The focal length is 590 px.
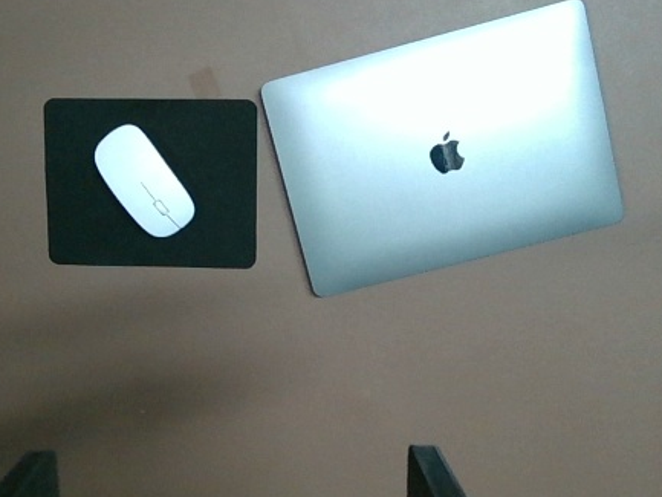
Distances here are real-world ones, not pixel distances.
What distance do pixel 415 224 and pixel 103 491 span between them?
1.391ft

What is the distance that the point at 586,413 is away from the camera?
617mm

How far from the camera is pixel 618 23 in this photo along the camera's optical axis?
0.56 metres

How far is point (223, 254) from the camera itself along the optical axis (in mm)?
573

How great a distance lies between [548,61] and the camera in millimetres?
557

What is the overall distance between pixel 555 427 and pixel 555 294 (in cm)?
13.7

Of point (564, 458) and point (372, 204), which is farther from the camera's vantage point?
point (564, 458)

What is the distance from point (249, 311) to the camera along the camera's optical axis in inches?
22.95

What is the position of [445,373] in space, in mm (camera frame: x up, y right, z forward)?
(-124, 112, 603)

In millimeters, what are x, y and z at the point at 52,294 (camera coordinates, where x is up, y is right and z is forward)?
(-46, -279, 570)

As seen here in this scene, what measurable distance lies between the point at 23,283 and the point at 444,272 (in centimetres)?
41.7

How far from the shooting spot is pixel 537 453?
2.038 ft

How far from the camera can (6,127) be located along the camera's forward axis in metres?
0.54

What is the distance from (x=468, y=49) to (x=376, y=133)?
11.2 centimetres

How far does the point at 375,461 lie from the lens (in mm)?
614

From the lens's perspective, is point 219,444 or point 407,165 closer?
point 407,165

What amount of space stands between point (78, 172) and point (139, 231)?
0.271 feet

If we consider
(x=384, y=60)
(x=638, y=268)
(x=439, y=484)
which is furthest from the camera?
(x=638, y=268)

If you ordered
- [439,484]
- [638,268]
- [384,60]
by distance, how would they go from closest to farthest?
[439,484] → [384,60] → [638,268]

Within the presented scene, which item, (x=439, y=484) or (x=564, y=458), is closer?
(x=439, y=484)

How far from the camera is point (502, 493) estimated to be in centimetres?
62.6

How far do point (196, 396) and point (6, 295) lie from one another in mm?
217

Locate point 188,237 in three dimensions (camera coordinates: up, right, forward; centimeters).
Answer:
(1.1, -13.9, 56.8)
